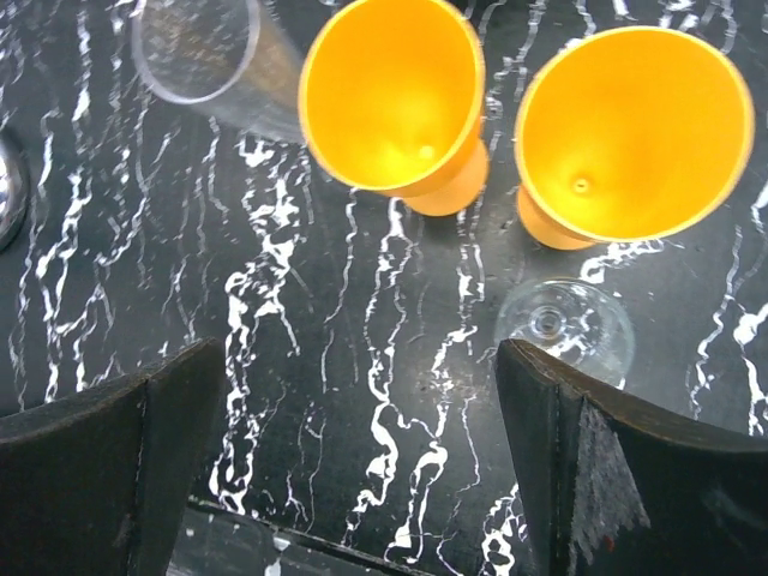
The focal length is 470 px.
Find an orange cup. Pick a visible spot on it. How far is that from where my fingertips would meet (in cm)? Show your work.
Where the fingertips would meet: pixel (359, 345), depth ≈ 14.9 cm
Orange cup: pixel (393, 75), depth ≈ 25.3 cm
Forward = object depth - fingertip depth = 25.3 - 14.9 = 10.4 cm
Right of the fingertips ≈ 1.2 cm
Down from the fingertips ≈ -13.4 cm
Total distance = √(forward² + right² + down²) = √(10.4² + 1.2² + (-13.4)²) = 17.0 cm
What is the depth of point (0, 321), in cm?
47.8
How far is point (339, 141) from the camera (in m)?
0.238
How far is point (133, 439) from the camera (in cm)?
9.1
